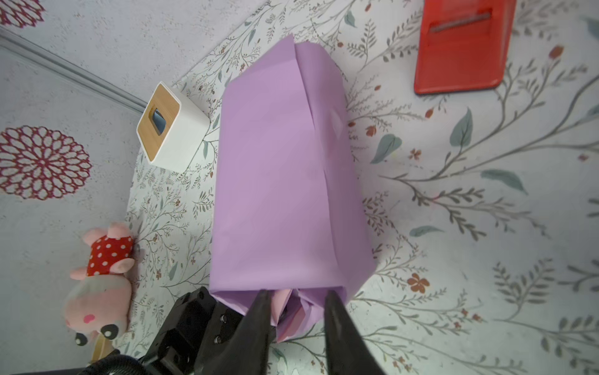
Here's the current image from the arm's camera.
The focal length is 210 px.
> Tell me: right or left, which way does the red tape dispenser have to move to be centred across the width of the photo?
left
> With respect to the picture, does the red tape dispenser head down or up to reach the wrapping paper seen at (290, 237)?
down
> To reach the wrapping paper seen at (290, 237), which way would the red tape dispenser need to slide across the image, right or left?
left
